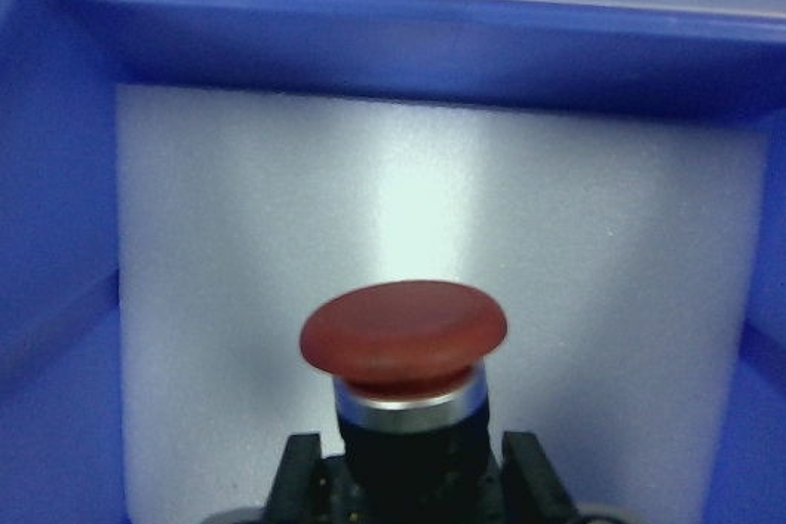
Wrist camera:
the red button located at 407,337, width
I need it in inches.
Something like 1.6in.
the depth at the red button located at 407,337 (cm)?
The depth is 13.2cm.
